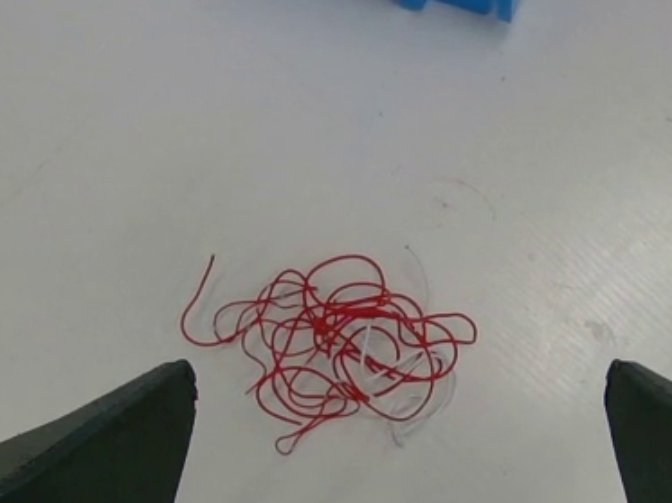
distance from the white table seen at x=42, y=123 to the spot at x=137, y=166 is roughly 3 inches
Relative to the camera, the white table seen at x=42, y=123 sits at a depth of 19 inches.
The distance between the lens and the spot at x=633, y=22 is 16 inches.
